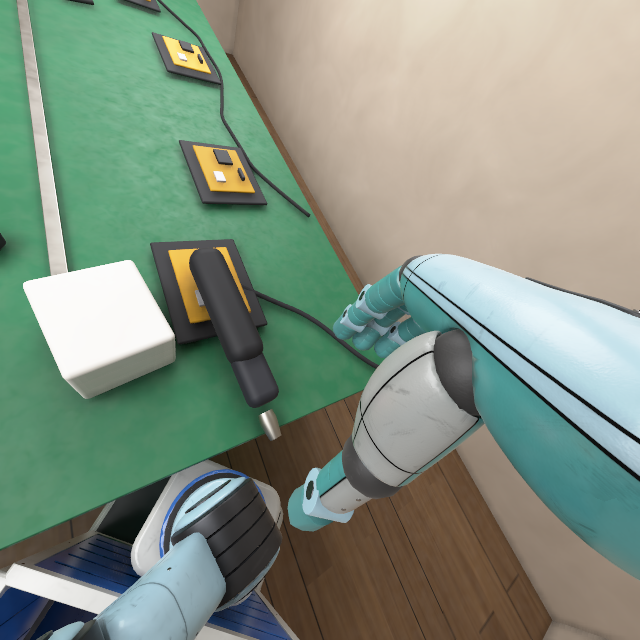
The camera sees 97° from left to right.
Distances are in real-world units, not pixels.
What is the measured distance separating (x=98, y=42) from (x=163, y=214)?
2.981 feet

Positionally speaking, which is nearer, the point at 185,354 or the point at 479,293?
the point at 479,293

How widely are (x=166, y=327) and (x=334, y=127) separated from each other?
6.788ft

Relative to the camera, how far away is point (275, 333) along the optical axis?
2.509 ft

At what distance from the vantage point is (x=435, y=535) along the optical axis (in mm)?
1392

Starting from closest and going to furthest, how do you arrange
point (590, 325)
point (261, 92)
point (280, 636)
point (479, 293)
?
point (590, 325), point (479, 293), point (280, 636), point (261, 92)

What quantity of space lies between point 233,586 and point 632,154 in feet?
5.002

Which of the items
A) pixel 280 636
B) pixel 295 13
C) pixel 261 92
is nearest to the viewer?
pixel 280 636

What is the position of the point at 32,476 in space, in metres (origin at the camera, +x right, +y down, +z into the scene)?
(-0.468, 0.255, 0.457)

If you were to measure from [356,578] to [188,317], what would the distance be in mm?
1289

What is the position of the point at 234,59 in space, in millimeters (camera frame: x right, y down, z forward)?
(-930, -2834, 3056)

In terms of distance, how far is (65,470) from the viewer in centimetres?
47.6

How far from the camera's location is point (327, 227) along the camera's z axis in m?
2.256

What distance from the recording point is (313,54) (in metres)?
2.041

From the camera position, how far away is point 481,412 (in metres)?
0.072

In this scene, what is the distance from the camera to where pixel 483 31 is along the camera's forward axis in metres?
1.173

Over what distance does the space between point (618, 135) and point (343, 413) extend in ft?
5.001

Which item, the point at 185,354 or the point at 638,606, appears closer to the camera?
the point at 185,354

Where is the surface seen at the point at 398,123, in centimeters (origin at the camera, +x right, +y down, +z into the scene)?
(44.2, -110.7, 158.3)

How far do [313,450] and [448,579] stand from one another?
0.862m

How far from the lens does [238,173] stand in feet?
3.171

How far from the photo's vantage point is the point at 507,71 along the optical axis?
113.3 cm

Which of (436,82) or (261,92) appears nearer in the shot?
(436,82)
